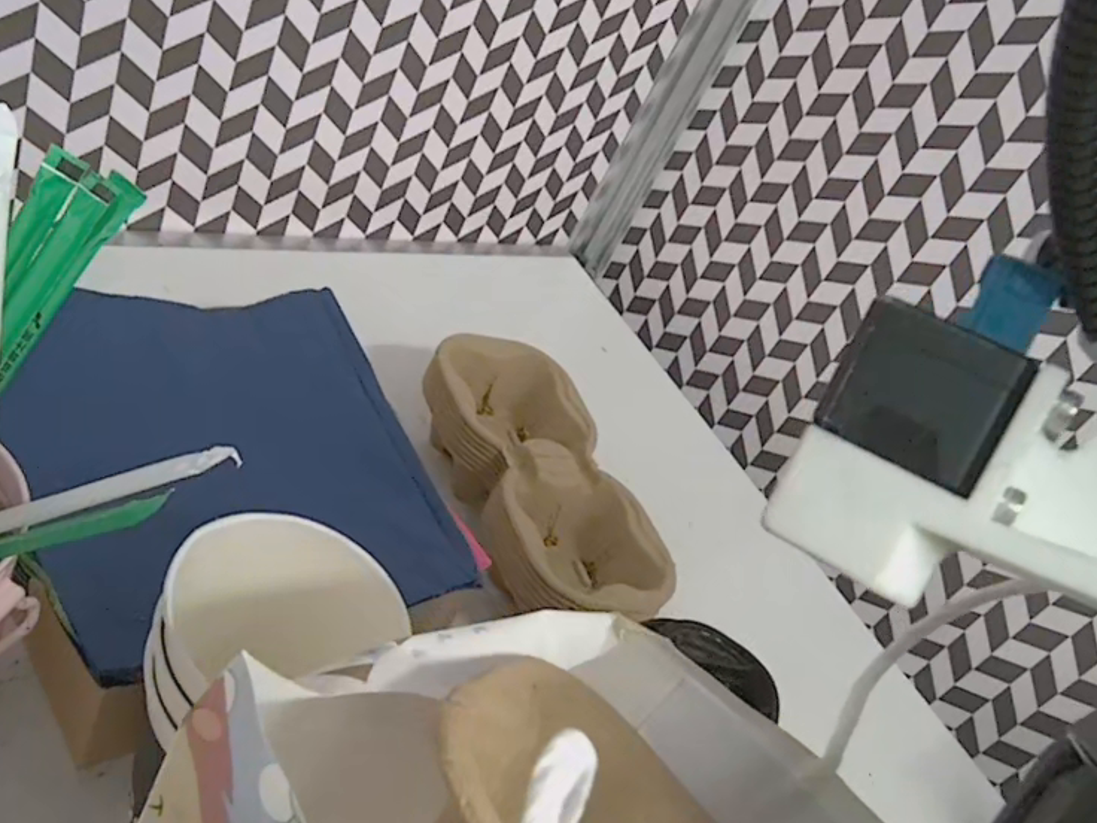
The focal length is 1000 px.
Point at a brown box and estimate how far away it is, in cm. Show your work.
Position in the image: (103, 714)
Edge pixels: (44, 580), (121, 757)
Span in pixels = √((121 − 44)² + (757 − 580)²) = 193 px
Physical span ≈ 8.1 cm
Depth = focal length × physical span ÷ span in pixels = 1000 × 8.1 ÷ 193 = 42.0 cm
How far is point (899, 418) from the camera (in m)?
0.179
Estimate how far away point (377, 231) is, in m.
0.839
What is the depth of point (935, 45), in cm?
78.0
